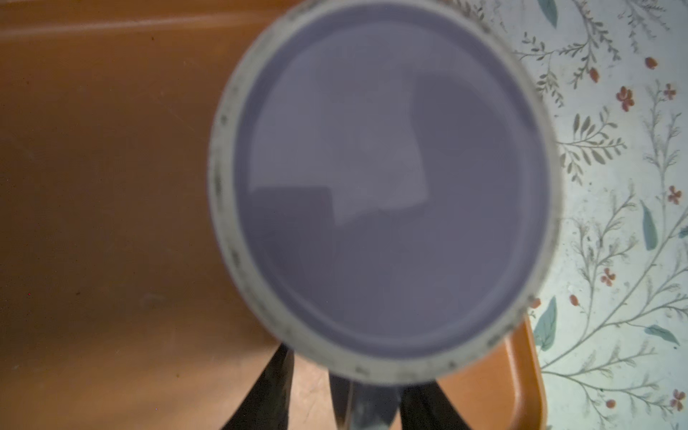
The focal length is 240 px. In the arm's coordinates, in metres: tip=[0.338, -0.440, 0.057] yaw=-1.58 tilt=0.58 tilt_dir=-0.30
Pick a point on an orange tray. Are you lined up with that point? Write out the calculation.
Orange tray: pixel (134, 344)
Where the gripper would land: (329, 322)
Error right in the picture ~ -0.091 m
Error up in the picture ~ -0.003 m
Picture right, in the arm's axes = (cos(yaw), sin(yaw)) = (cos(-1.58), sin(-1.58)) = (-0.009, -1.000)
Picture up, in the arm's axes = (-sin(yaw), cos(yaw)) = (1.000, -0.009)
Move = error right * picture right + error up * picture up = -0.091 * (-0.009, -1.000) + (-0.003) * (1.000, -0.009) = (-0.002, 0.091) m
Goal = tip + move = (0.338, -0.440) + (-0.002, 0.091) = (0.336, -0.349) m
Length of the move = sqrt((-0.002)**2 + 0.091**2) = 0.091 m
Lined up (within 0.02 m)? 0.091 >= 0.02, so no
